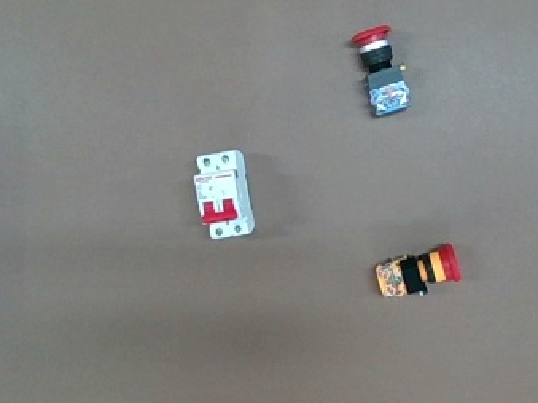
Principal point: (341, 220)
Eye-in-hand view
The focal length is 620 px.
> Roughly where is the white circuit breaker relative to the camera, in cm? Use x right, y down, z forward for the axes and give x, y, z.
(-10.4, -2.6, 53.8)
